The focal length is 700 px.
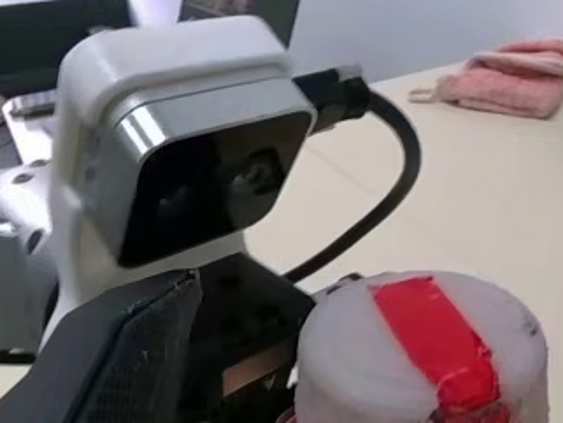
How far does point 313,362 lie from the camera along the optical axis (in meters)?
0.10

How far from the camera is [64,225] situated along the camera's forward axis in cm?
14.9

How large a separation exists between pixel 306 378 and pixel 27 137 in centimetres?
103.9

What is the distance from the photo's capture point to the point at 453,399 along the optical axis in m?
0.08

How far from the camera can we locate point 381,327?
0.10 metres

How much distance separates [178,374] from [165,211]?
0.166 feet

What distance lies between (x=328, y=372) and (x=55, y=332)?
35mm

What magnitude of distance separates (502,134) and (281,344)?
1.913 ft

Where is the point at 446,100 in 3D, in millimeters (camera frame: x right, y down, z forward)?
(186, -123, 762)

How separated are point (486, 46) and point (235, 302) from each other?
0.84 metres

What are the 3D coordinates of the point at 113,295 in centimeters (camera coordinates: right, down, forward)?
(-2.1, 1.1, 8.8)

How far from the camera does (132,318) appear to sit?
8.0cm

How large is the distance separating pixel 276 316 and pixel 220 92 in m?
0.06

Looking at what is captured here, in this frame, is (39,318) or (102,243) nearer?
(102,243)

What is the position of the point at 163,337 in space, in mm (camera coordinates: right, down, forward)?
(-14, 16, 87)

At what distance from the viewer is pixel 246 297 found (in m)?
0.16

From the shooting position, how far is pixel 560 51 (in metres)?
0.78

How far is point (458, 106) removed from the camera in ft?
2.48

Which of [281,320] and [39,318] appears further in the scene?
[39,318]

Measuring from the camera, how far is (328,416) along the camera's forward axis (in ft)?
0.30
